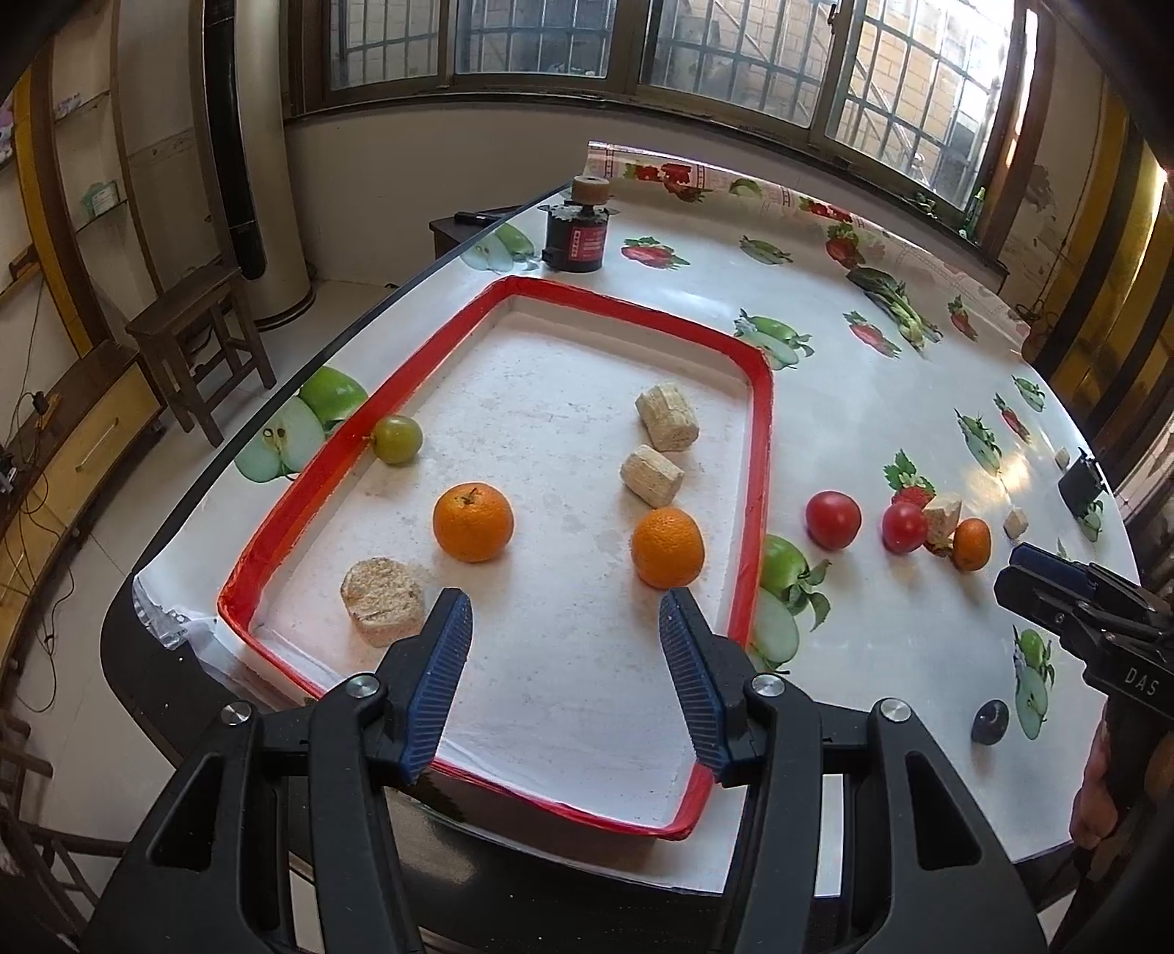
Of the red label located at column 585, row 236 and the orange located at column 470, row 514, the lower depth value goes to the orange.
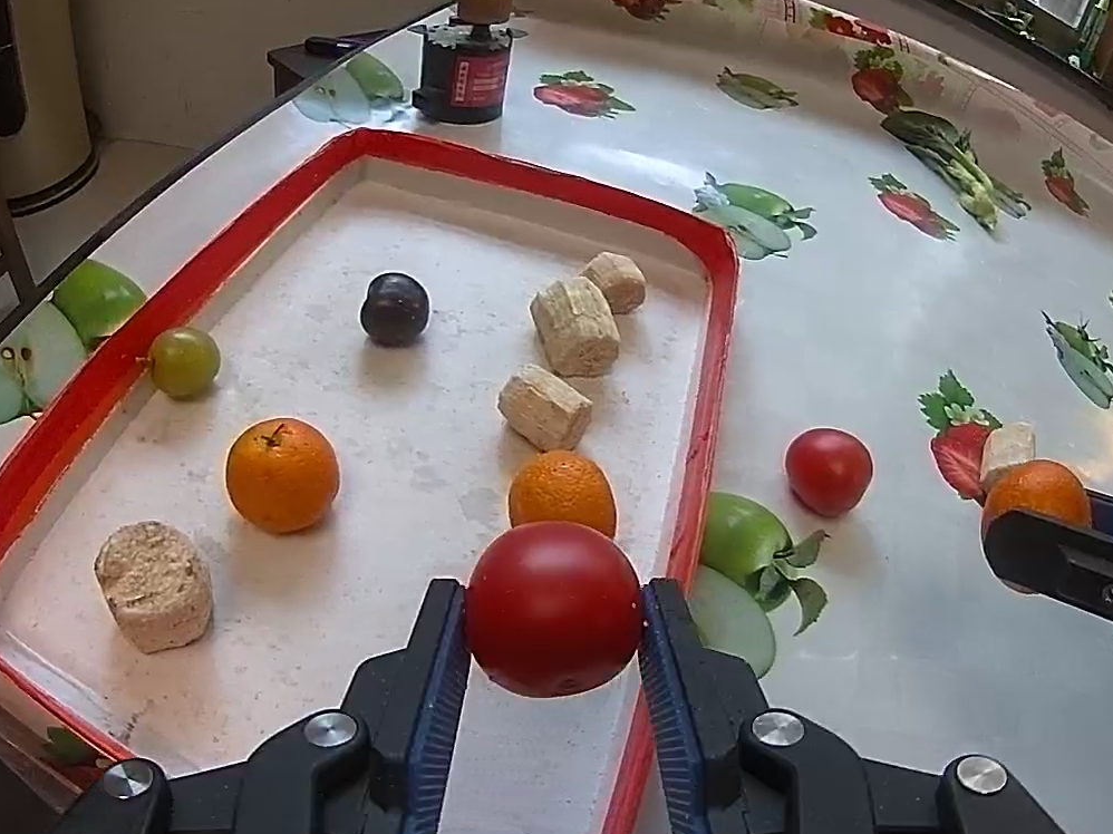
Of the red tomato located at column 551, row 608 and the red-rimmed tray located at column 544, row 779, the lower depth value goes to the red tomato.
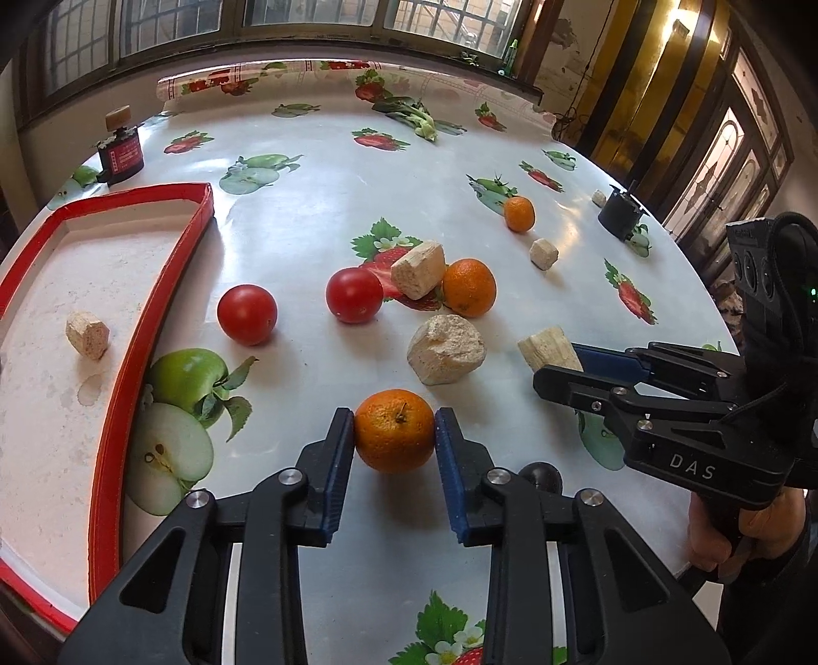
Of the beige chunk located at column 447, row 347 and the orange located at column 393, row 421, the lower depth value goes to the orange.
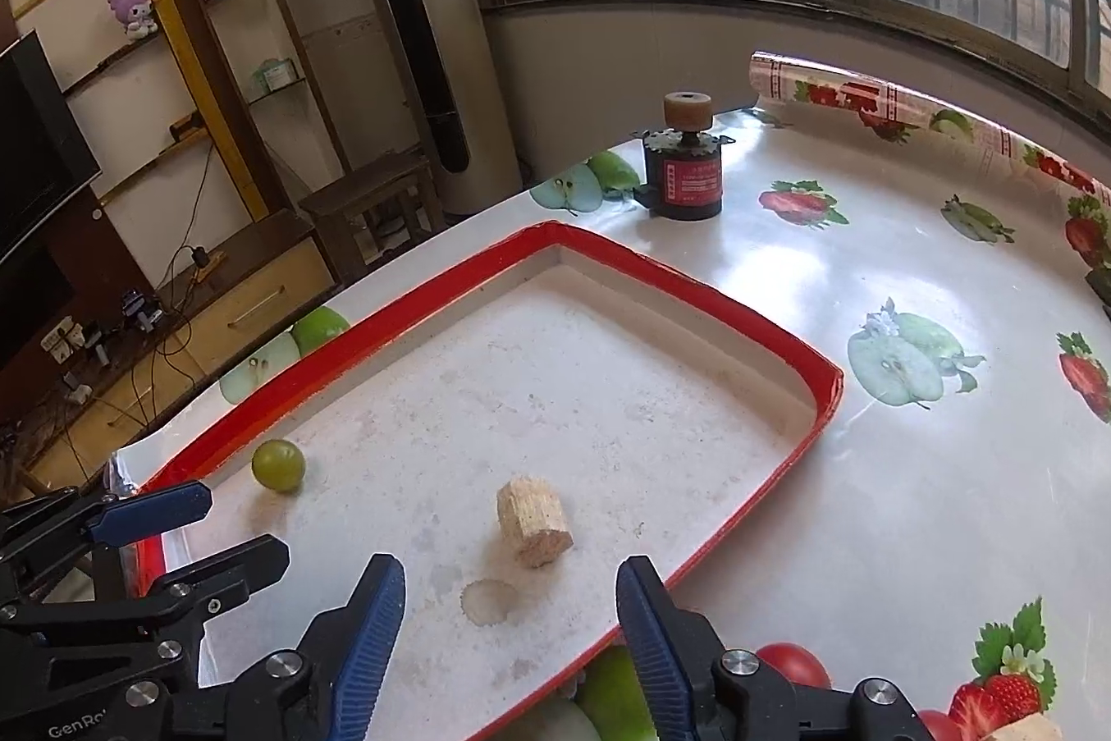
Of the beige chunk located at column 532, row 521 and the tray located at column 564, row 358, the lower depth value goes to the beige chunk.
